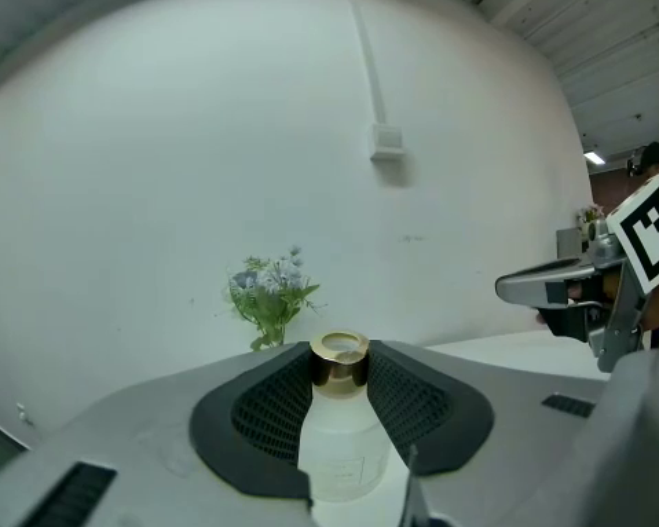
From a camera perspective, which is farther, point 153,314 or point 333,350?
point 153,314

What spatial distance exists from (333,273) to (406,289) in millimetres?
204

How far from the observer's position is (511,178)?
0.60 meters

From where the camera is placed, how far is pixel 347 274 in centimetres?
49.6

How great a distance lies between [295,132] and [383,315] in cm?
51.0

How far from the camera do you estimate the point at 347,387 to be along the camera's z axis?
0.341 ft

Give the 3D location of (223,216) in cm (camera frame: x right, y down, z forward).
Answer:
(-23.8, -10.1, 42.8)

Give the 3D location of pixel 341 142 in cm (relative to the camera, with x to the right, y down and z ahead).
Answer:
(3.1, -30.2, 46.6)

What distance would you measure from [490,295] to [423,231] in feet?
1.18

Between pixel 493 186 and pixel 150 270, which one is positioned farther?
pixel 493 186

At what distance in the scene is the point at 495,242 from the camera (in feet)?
1.95

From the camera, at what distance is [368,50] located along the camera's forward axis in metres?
0.45

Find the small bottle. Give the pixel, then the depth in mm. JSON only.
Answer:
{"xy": [339, 429], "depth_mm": 311}

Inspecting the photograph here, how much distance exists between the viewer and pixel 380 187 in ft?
1.63

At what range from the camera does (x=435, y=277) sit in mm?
548

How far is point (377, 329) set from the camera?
52.2cm

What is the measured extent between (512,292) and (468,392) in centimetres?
18.1

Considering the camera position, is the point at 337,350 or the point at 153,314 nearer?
the point at 337,350
